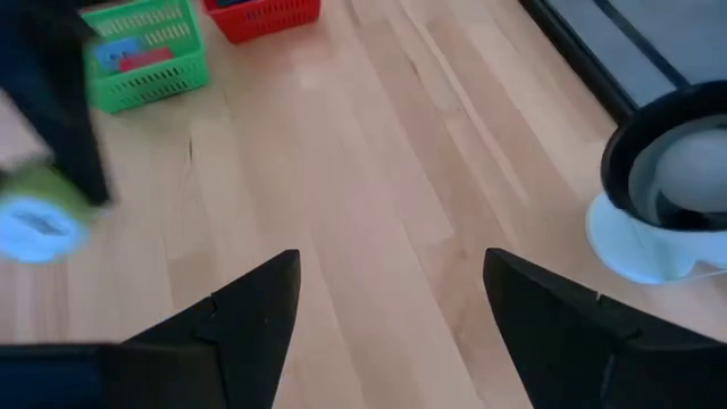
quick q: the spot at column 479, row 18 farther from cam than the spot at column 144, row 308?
yes

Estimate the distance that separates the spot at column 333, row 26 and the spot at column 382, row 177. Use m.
0.241 m

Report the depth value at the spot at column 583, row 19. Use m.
1.731 m

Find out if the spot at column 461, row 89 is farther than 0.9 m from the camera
no

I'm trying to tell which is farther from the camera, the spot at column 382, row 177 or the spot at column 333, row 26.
the spot at column 333, row 26

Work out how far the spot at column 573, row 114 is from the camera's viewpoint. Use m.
0.442 m

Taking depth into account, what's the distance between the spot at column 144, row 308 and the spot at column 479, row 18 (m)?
0.536 m

